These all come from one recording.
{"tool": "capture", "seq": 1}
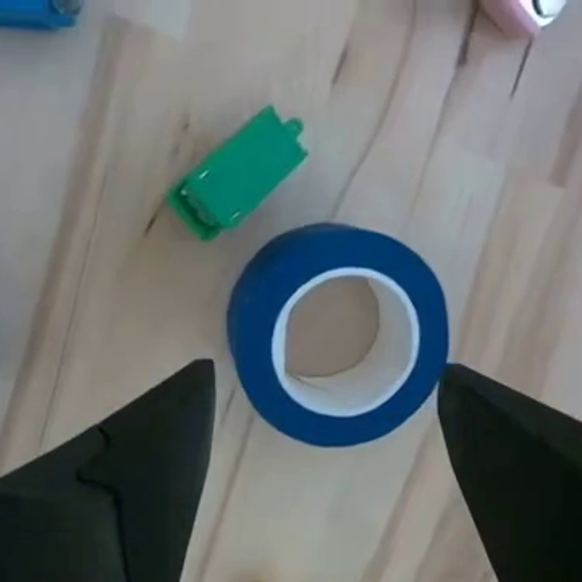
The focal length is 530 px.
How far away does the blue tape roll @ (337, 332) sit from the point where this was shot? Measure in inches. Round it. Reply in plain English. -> It's 6 inches away.
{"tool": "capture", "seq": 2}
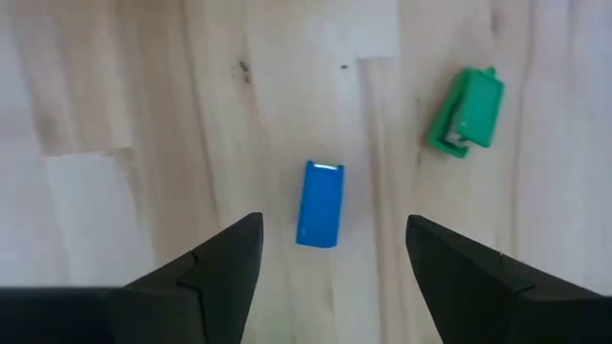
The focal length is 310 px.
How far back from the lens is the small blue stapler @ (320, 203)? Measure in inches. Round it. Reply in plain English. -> About 5 inches.
